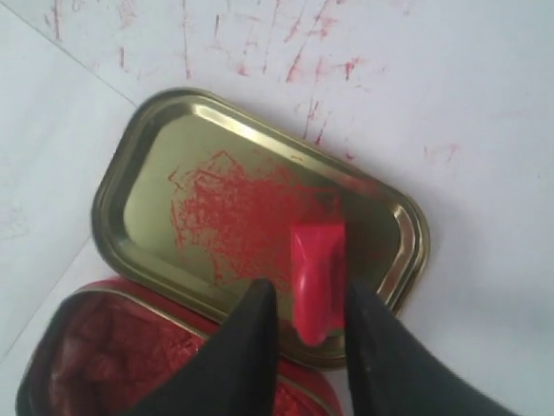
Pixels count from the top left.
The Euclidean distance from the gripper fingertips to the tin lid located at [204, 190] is 10.2 cm.
